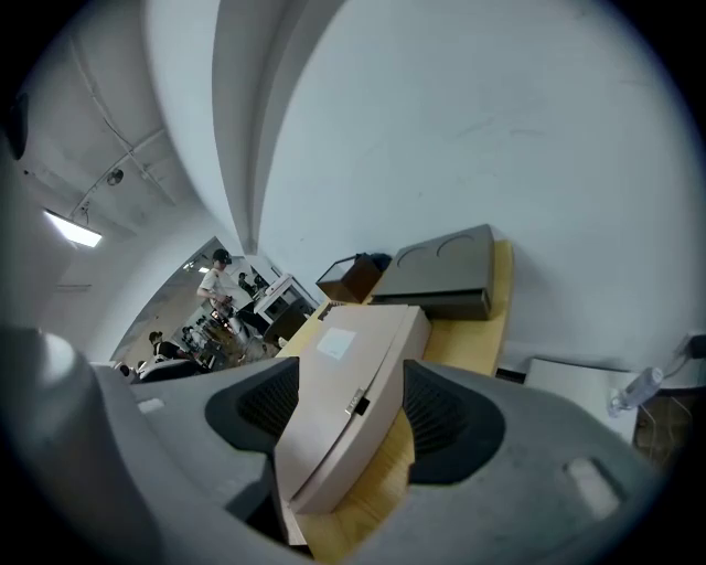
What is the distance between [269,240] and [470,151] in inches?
61.72

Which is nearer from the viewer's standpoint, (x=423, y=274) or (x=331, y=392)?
(x=331, y=392)

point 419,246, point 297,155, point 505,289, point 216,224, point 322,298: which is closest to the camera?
point 505,289

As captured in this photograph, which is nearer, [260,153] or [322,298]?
[260,153]

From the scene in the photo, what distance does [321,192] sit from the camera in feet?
1.802

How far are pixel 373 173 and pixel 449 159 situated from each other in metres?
0.188

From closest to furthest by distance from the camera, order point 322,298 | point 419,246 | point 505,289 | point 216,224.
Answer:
point 505,289
point 419,246
point 322,298
point 216,224

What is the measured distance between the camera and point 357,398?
185 millimetres

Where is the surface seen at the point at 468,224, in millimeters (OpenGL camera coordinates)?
(257, 127, -311)

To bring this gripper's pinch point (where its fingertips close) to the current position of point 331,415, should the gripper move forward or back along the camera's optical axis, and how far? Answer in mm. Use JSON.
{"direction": "forward", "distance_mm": 78}

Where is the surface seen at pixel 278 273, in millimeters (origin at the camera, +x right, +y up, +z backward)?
(-1056, 140, -2346)

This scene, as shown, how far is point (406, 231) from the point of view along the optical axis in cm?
44.4

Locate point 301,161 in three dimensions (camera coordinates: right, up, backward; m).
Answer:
(-0.167, 0.415, -0.489)

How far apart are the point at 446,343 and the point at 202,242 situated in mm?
3385

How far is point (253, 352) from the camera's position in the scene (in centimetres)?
307.9

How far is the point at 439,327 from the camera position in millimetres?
258

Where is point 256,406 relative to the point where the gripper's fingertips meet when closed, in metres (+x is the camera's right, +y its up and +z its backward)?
(-0.030, 0.004, 0.054)

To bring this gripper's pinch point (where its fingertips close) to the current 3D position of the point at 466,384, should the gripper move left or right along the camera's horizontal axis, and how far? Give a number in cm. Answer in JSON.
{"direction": "right", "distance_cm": 5.3}

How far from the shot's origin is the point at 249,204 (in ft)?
3.640

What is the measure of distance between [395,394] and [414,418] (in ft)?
0.469

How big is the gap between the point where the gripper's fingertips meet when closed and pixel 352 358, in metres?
0.157

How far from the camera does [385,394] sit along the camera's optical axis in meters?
0.183

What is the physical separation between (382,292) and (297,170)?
54.0 centimetres

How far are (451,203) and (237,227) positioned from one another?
1649mm

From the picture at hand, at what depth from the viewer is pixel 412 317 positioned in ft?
0.791

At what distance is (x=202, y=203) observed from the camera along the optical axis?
2100 millimetres

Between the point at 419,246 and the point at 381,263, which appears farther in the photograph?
the point at 381,263
